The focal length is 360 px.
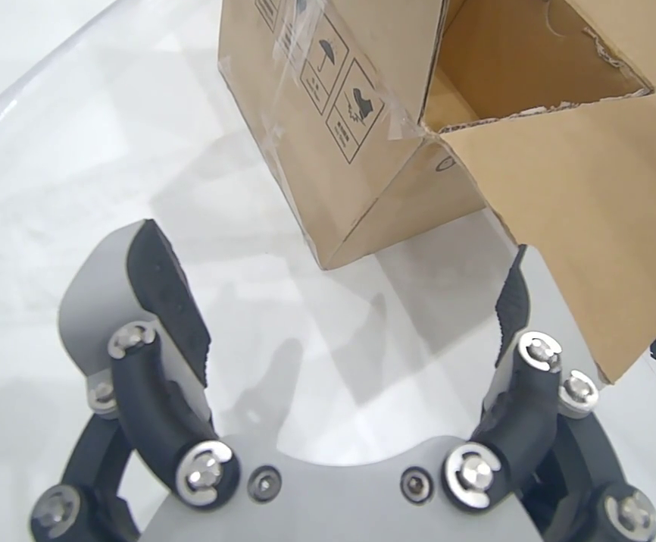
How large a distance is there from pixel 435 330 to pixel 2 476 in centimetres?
28.8

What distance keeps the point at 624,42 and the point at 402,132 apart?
31.6 centimetres

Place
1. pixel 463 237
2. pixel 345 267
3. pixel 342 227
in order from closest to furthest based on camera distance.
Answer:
1. pixel 342 227
2. pixel 345 267
3. pixel 463 237

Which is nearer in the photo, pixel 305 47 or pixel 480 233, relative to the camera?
pixel 305 47

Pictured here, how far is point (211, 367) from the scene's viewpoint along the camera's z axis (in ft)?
0.795

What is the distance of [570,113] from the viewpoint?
0.195 meters

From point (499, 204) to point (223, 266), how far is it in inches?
7.62

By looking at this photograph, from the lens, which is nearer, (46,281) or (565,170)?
(565,170)

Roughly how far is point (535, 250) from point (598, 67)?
34.3 cm

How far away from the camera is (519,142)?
0.547 ft

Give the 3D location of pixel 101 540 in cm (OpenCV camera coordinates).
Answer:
(-4.1, 4.9, 6.8)

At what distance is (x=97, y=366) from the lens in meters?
0.087

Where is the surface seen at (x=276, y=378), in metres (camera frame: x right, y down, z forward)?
(-0.034, 0.072, 0.252)

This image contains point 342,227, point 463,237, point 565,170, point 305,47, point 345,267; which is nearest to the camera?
point 565,170

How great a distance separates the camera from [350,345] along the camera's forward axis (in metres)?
0.276

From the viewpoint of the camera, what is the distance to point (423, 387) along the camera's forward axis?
0.281 metres

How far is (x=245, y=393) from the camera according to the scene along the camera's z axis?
243 mm

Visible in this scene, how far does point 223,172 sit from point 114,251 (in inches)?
8.61

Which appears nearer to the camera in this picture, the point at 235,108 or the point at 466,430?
the point at 466,430

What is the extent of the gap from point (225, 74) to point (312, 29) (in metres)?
0.168

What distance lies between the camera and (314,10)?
0.593 ft

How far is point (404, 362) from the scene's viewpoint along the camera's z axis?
0.284 metres

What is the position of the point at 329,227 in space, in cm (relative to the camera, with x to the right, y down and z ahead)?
(0.2, -3.2, 25.7)
